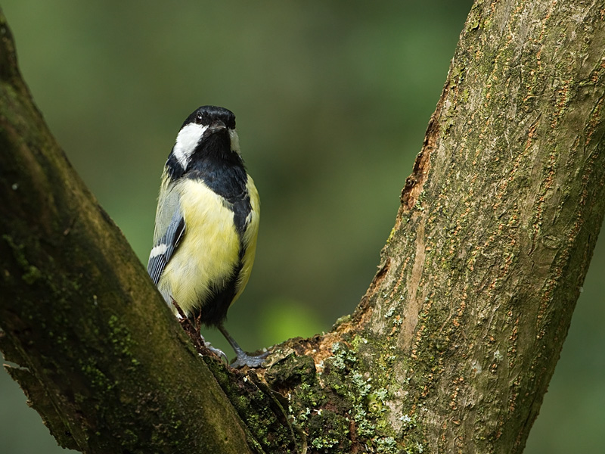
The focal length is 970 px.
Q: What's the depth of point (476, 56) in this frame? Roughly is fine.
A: 32 centimeters
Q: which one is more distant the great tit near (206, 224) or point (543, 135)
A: the great tit near (206, 224)
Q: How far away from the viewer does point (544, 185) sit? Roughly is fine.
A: 31 centimeters
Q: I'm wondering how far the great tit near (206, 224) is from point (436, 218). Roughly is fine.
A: 12 centimeters
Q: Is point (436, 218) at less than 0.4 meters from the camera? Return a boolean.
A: true
